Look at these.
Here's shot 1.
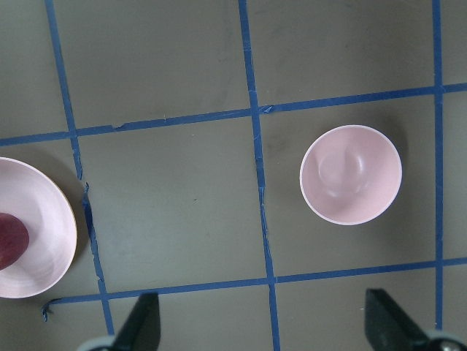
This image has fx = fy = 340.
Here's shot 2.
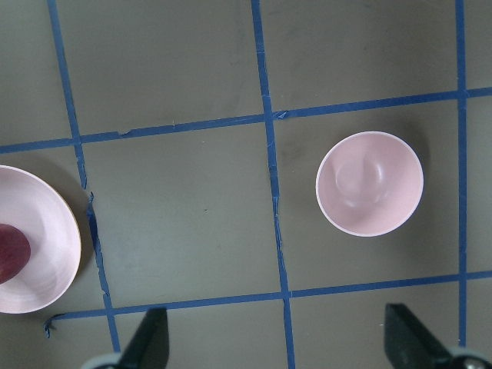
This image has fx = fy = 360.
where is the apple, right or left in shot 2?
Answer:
left
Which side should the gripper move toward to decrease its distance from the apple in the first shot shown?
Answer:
left
